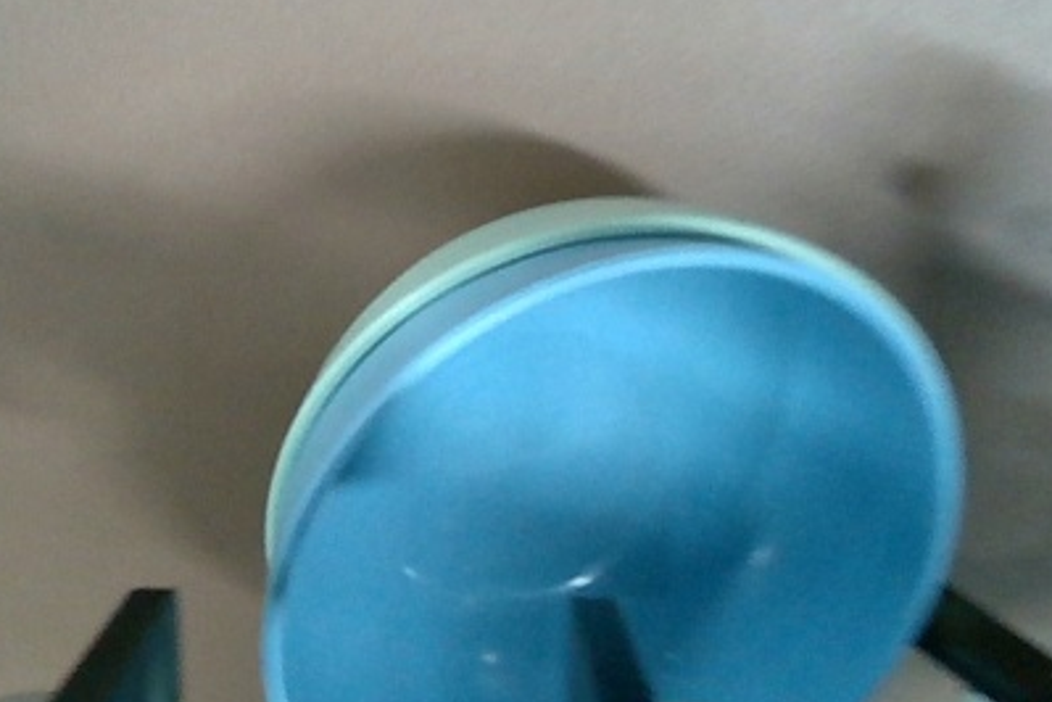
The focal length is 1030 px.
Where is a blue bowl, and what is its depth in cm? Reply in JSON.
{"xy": [647, 405], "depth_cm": 22.9}
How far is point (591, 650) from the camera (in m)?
0.138
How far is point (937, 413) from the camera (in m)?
0.183
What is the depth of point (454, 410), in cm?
22.9
